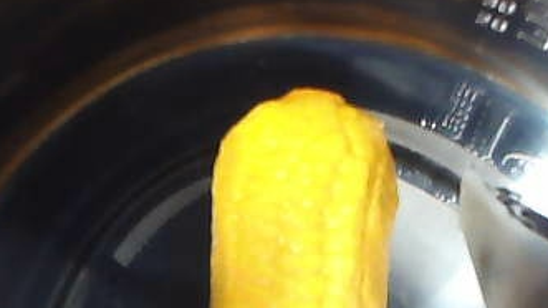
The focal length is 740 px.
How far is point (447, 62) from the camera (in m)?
0.185
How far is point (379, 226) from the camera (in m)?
0.158
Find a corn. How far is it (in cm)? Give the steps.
Location: (305, 197)
Edges: (212, 268), (385, 273)
Size in pixels = √((385 - 212)² + (273 - 268)²) = 173 px
Real size ≈ 3.7 cm
Distance = focal length · real size / size in pixels = 740 · 3.7 / 173 = 15.8 cm
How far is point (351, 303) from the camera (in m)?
0.148
